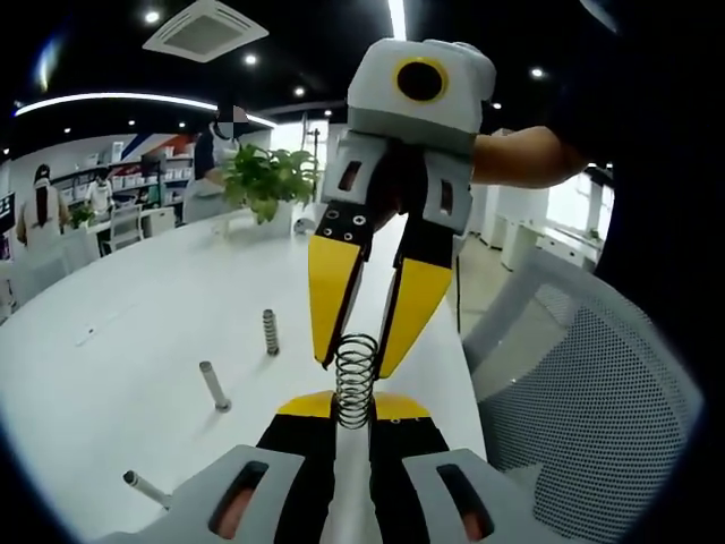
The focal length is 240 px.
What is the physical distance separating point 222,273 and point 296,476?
20.12 inches

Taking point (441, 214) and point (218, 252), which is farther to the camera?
point (218, 252)

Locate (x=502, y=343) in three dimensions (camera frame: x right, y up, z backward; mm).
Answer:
(186, -83, -266)

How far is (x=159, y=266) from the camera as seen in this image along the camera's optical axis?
47.4 centimetres

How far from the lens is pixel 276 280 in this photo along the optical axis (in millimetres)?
451

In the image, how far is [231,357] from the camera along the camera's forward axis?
0.804 feet

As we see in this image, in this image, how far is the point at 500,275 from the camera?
3009 millimetres

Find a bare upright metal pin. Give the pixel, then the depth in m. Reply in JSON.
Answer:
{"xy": [213, 385], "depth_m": 0.165}

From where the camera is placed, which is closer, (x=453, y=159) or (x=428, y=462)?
(x=428, y=462)

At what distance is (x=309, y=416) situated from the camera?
0.081 metres

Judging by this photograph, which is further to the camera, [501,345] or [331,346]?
[501,345]

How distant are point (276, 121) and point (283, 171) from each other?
5155 millimetres

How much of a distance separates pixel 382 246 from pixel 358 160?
0.610 m

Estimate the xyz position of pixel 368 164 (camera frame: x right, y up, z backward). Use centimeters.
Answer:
(0.5, 6.1, -11.6)

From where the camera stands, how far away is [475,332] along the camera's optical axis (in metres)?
0.303

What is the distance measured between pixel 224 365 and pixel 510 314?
13.86 inches

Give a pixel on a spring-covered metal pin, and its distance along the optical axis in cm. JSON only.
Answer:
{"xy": [272, 332], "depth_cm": 25.4}

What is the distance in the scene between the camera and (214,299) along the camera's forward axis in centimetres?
36.2

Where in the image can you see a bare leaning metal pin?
(148, 486)

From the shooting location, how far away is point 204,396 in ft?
0.608
